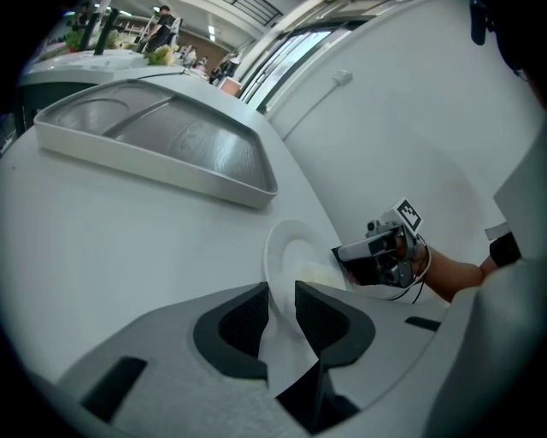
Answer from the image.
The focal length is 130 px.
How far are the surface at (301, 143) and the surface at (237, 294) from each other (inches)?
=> About 30.8 inches, straight-line.
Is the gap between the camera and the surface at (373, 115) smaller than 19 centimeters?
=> no
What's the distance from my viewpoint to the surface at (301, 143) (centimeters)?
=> The depth is 67.3 centimeters.
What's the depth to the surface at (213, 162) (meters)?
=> Roughly 0.157 meters.
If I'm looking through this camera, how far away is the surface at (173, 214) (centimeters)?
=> 10.0 centimeters, roughly.
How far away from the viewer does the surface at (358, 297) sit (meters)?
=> Its depth is about 0.071 meters.
